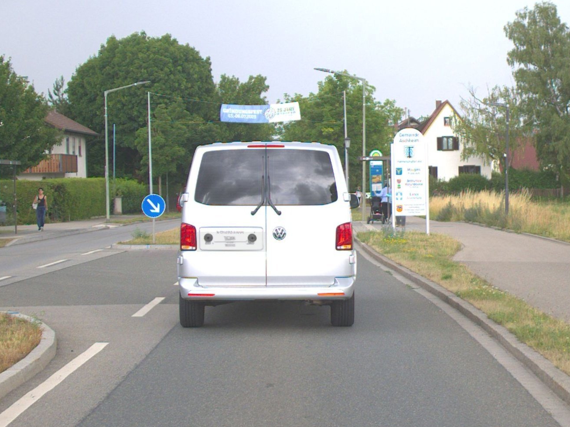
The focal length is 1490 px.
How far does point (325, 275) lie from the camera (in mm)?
14906

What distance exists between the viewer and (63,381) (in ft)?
38.4

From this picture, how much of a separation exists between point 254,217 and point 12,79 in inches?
1600

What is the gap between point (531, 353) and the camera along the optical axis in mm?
12727

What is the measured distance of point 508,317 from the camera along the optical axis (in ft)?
50.3

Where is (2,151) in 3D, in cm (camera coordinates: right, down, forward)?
(-876, -192, 4661)

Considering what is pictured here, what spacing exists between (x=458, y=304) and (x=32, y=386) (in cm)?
898

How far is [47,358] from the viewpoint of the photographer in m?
12.3

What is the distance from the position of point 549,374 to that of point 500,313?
15.7ft

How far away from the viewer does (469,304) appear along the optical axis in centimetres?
1818

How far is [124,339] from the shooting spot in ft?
48.8

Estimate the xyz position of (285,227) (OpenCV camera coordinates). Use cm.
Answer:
(1, 14, 1485)

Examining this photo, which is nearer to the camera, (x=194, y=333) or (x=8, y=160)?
(x=194, y=333)

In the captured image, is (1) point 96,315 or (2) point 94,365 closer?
(2) point 94,365

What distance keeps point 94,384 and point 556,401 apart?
354 centimetres

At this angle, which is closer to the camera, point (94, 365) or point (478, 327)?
point (94, 365)

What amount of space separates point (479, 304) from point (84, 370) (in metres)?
6.89

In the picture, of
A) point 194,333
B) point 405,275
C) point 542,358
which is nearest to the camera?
point 542,358

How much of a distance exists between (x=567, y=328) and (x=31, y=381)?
5.71 m

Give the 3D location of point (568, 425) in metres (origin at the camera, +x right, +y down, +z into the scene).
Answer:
(1.81, 1.34, 9.48)

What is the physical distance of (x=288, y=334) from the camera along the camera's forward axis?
1528 centimetres

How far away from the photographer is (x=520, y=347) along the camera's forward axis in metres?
13.5

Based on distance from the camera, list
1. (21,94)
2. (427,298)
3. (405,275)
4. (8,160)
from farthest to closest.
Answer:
1. (21,94)
2. (8,160)
3. (405,275)
4. (427,298)
